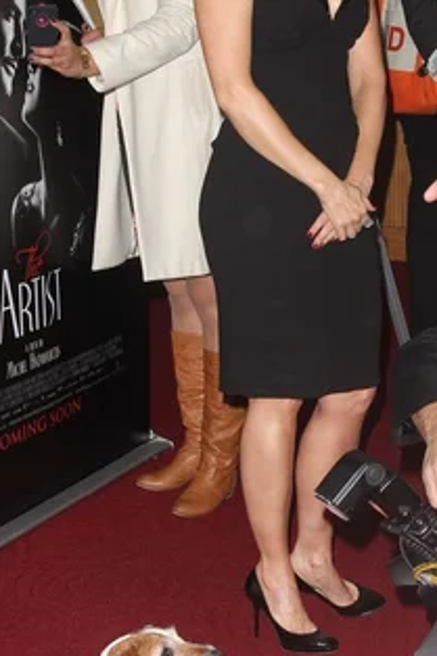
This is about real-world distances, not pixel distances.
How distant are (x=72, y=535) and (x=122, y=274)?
2.32ft

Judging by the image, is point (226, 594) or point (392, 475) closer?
point (392, 475)

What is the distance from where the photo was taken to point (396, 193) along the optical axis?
5990 millimetres

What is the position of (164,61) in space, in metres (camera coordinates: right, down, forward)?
(-0.12, -0.60, 3.49)

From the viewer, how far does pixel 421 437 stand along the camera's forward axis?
253cm

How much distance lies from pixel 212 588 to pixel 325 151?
1080 millimetres

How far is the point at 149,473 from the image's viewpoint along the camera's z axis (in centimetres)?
415

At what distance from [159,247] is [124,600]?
828 millimetres

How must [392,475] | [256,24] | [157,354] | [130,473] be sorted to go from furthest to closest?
[157,354] > [130,473] > [256,24] > [392,475]

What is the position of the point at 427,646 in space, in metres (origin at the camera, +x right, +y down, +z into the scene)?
(0.37, 0.57, 2.72)

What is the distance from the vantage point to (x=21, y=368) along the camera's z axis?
3731mm

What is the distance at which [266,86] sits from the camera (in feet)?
9.77

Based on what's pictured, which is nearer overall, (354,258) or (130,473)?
(354,258)

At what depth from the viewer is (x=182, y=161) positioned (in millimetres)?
3583

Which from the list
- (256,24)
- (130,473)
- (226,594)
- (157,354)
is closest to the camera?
(256,24)

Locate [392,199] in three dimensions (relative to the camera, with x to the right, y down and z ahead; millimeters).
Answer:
(679, -503, 6018)

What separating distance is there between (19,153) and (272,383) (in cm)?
92

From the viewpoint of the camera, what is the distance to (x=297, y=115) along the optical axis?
9.84ft

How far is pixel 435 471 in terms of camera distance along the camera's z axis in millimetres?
2336

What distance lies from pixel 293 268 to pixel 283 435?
1.13ft

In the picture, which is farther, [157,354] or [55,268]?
[157,354]

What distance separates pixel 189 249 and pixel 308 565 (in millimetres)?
806

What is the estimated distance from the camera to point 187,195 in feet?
11.8
